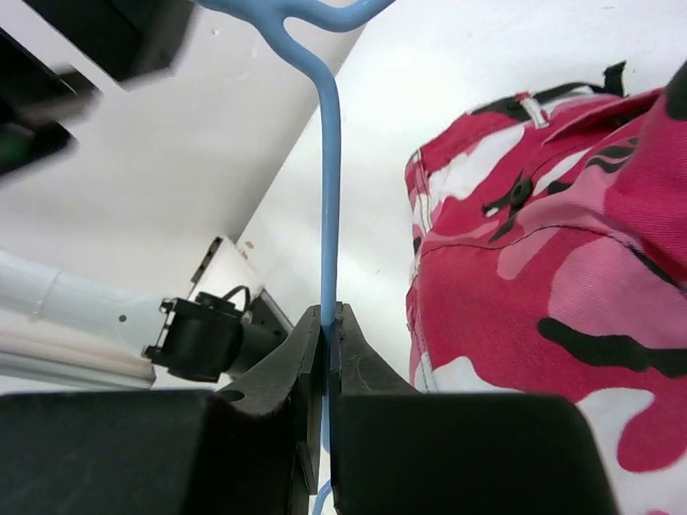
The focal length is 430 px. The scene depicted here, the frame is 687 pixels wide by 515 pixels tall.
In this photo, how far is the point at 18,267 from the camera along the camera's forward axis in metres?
0.37

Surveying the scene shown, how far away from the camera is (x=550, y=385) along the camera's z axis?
0.496 feet

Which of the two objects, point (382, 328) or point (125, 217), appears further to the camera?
point (125, 217)

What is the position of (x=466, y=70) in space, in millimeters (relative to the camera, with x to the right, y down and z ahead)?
(132, -209, 463)

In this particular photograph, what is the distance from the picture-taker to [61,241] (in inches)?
24.42

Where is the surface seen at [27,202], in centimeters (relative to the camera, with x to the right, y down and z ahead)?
(-43.8, -8.1, 57.8)

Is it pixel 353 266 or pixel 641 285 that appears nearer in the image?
pixel 641 285

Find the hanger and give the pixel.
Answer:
(330, 172)

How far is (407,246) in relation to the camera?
0.43 meters

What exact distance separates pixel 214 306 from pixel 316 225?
0.18 metres

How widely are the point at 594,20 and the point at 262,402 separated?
0.45 meters

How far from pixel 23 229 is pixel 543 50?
686mm

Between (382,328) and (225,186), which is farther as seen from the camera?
(225,186)

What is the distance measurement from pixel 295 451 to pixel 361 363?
3.5 centimetres

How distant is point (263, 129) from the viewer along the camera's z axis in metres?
0.69

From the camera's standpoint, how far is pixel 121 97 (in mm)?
579

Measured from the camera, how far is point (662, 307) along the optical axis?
13.5 centimetres

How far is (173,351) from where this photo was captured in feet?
1.33
